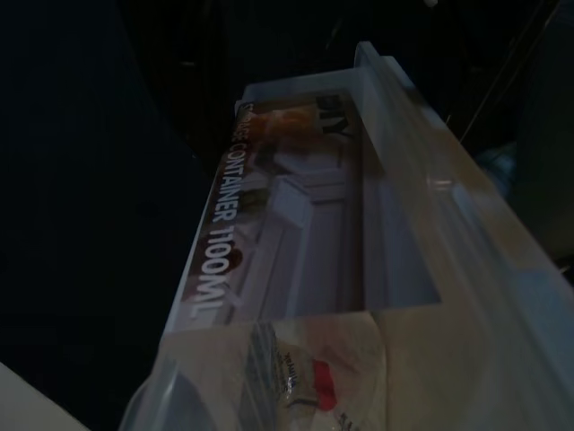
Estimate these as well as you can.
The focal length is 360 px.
Question: Distance from camera to the point at (232,141): does it exceed 200 mm? Format: JSON
Answer: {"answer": false}

Question: What distance separates the point at (435,226) from the camera (millimeters)? No need to be exact. Format: JSON
Answer: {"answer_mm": 88}

Question: Tell me the distance from the camera to the point at (258,190). (in millimeters) No need to be exact. Format: JSON
Answer: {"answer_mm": 81}

Question: depth of the point at (251,130)
(in millimeters) No need to be exact. Format: JSON
Answer: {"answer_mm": 97}

Question: Length of the straight line joining the point at (213,127) and the point at (258,190) (millimeters)? No need to be exact. Format: JSON
Answer: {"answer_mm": 21}

Question: I want to know how far the point at (416,314) is from the camera. (in millimeters) No need to be exact. Format: JSON
Answer: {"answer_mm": 89}

Question: Can you estimate how far the point at (232,141) is from the point at (435,226) (millimeters)? No need to be exact. Format: JSON
Answer: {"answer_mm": 55}

